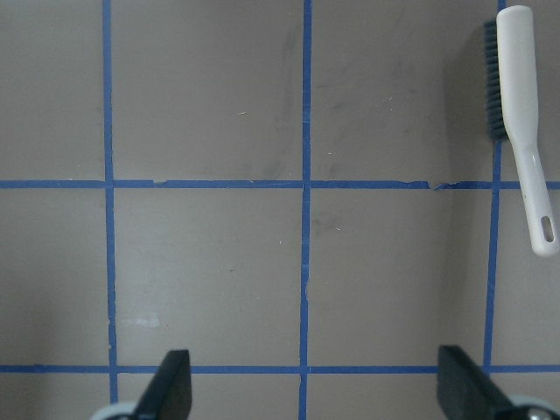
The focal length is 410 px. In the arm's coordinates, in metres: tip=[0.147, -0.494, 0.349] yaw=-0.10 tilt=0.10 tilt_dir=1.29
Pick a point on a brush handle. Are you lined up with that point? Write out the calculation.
Brush handle: at (541, 222)
Going straight down, the gripper lands at: (289, 254)
Offset right in the image ≈ 0.269 m
Offset up in the image ≈ 0.038 m
Image right, in the arm's axes = (cos(yaw), sin(yaw)) = (cos(-0.10), sin(-0.10)) = (0.995, -0.100)
Image up, in the arm's axes = (-sin(yaw), cos(yaw)) = (0.100, 0.995)
Move = offset right · image right + offset up · image up = 0.269 · (0.995, -0.100) + 0.038 · (0.100, 0.995) = (0.271, 0.011) m
Target = tip + move = (0.147, -0.494) + (0.271, 0.011) = (0.418, -0.483) m
Length of the move = √(0.271² + 0.011²) = 0.271 m
Lined up (within 0.02 m)? 0.271 ≥ 0.02, so no
